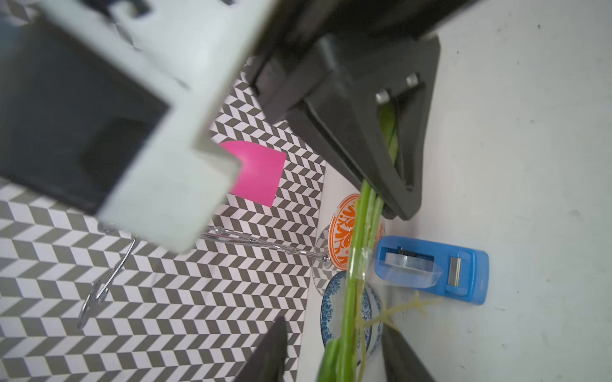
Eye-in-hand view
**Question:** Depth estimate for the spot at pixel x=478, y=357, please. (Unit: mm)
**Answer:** 202 mm

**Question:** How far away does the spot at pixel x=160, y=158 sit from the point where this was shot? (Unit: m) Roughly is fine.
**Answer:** 0.05 m

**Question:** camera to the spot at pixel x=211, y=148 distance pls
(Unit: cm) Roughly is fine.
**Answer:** 6 cm

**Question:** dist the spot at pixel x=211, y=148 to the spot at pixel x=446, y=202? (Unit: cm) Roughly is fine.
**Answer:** 27 cm

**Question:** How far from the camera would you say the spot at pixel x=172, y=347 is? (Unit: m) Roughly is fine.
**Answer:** 0.40 m

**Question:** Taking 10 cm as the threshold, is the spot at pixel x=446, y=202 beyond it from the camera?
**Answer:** yep

